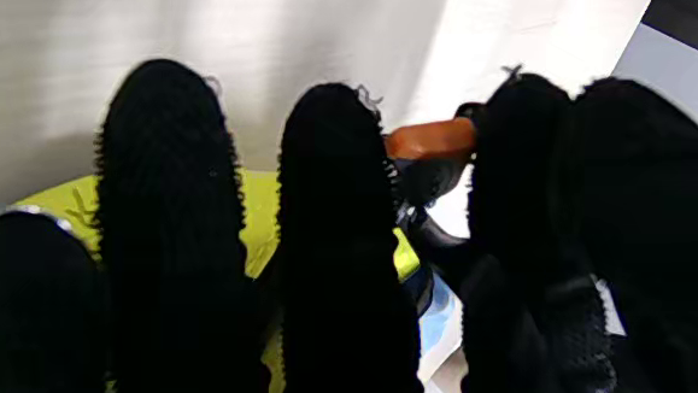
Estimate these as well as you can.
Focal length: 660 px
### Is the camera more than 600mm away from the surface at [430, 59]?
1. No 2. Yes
1

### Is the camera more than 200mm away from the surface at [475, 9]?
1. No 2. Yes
2

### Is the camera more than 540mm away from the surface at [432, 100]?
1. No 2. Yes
1

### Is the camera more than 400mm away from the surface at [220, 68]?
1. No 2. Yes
1

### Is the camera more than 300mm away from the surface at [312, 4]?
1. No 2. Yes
1

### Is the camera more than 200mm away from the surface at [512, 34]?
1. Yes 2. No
1

